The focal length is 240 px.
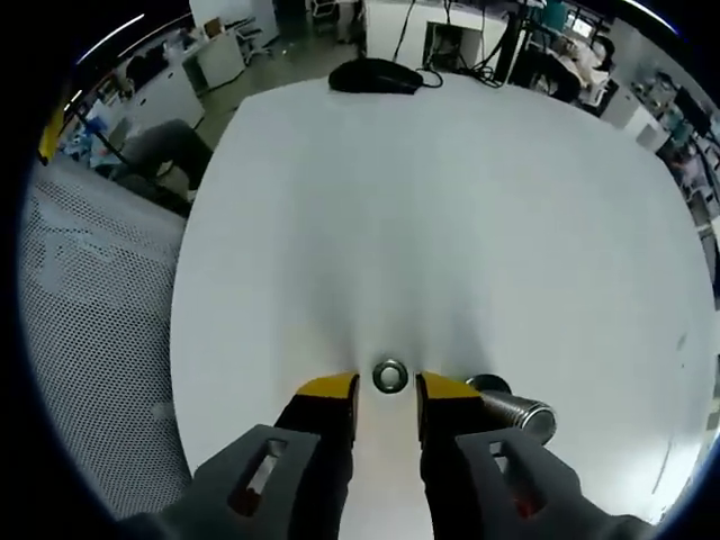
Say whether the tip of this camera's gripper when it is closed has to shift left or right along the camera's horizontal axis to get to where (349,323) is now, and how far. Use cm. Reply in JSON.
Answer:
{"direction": "left", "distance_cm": 2.7}

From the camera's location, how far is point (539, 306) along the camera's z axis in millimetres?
129

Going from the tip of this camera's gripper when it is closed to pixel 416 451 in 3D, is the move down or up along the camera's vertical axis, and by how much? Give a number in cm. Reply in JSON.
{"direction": "down", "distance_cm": 4.5}

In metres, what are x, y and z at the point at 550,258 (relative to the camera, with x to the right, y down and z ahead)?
(0.127, -0.009, 0.141)

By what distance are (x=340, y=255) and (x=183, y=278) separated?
131mm

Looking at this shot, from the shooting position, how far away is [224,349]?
124mm

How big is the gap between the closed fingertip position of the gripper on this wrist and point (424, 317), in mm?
32

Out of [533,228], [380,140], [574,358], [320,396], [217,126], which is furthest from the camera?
[217,126]

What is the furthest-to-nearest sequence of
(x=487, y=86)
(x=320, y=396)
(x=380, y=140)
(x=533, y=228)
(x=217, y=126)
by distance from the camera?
1. (x=217, y=126)
2. (x=487, y=86)
3. (x=380, y=140)
4. (x=533, y=228)
5. (x=320, y=396)

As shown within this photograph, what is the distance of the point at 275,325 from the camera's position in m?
0.13

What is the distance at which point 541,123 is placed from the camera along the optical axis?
206 millimetres

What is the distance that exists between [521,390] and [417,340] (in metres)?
0.07

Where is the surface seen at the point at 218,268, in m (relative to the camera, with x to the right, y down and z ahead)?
(-0.114, -0.001, 0.143)

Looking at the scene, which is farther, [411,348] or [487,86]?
[487,86]

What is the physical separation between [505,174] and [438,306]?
0.13 m

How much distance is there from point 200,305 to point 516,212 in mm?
242

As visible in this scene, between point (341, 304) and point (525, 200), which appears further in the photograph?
point (525, 200)

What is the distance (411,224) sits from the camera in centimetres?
15.1

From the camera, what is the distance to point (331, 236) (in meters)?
0.15

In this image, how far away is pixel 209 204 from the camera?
6.51 inches

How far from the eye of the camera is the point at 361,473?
0.321 ft

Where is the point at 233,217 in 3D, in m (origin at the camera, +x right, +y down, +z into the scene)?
(-0.112, -0.041, 0.158)

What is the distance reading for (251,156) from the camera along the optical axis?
0.18 metres

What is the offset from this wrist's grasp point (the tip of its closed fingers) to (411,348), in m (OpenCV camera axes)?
(0.007, -0.013, -0.004)

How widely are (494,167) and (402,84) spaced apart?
5.57 inches

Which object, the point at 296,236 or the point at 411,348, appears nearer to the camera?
the point at 411,348

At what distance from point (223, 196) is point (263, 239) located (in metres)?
0.07
